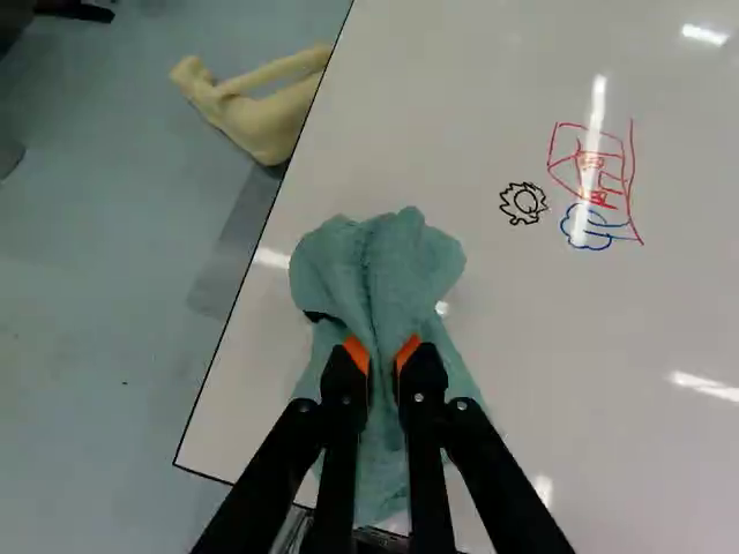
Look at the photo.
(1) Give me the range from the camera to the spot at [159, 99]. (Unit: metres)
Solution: approximately 1.269 m
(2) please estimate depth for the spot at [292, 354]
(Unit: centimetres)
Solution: approximately 24.5 cm
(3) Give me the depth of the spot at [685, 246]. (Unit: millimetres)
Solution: approximately 272 mm
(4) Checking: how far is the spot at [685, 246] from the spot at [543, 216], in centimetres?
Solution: approximately 14.6 cm
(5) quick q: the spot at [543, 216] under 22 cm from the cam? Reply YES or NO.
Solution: NO
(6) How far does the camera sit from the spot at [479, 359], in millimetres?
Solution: approximately 242 mm
